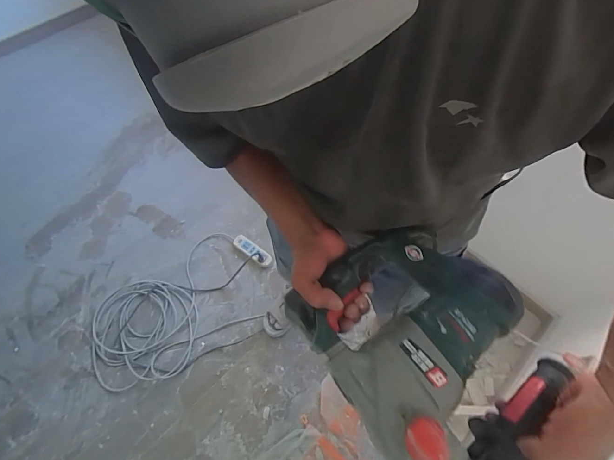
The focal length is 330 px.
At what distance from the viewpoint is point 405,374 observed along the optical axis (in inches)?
13.36

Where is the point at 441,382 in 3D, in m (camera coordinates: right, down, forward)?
(0.140, 0.158, 0.337)

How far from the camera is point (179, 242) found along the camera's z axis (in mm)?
1471

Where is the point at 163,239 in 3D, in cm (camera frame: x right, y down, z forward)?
(-64.7, 4.5, 146.8)

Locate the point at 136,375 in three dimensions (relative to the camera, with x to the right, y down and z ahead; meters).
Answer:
(-0.629, 0.537, 1.200)

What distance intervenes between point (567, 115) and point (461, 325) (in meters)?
0.247

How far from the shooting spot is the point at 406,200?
330 millimetres

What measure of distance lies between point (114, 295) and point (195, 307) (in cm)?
35.0

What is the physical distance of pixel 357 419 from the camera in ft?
3.709

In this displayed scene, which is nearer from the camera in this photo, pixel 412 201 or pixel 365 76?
pixel 365 76

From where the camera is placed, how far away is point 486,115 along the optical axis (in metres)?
0.220

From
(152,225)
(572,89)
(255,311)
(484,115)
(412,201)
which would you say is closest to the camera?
(572,89)

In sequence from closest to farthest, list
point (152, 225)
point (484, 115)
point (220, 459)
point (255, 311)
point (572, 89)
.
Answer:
point (572, 89), point (484, 115), point (220, 459), point (255, 311), point (152, 225)

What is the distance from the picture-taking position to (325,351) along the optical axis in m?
0.359

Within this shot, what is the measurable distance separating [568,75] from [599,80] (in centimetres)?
1.5

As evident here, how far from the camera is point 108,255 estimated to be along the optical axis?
4.678ft

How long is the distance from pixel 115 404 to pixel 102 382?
0.323ft

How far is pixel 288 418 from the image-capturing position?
1143 millimetres

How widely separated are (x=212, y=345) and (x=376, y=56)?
1.275 m

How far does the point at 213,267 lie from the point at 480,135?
131.9 cm

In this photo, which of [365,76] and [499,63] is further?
[365,76]

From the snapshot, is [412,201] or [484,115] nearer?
[484,115]

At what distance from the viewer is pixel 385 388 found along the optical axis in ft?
1.111
